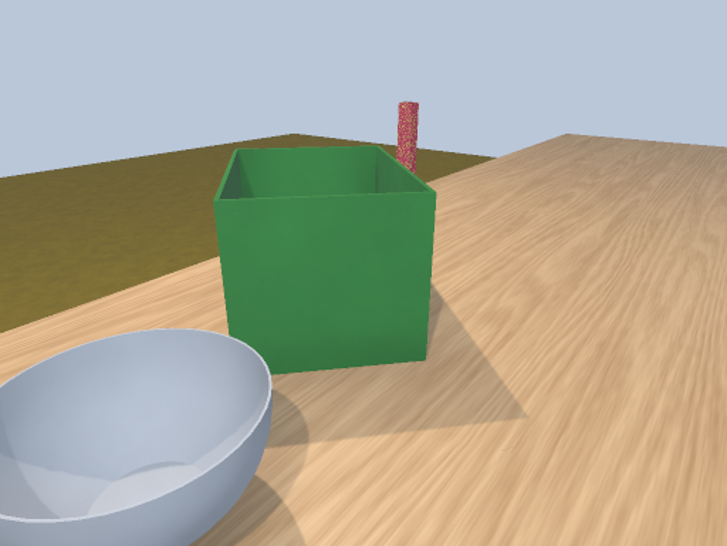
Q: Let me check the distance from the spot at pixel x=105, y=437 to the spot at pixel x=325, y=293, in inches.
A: Around 6in
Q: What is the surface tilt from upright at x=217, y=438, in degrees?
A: Around 42°
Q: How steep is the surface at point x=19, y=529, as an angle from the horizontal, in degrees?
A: Around 88°
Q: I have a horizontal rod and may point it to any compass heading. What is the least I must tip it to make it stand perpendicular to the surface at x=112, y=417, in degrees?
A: Around 34°
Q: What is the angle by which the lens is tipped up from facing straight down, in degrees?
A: Around 67°
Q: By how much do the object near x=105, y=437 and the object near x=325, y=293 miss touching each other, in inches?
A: Around 2in
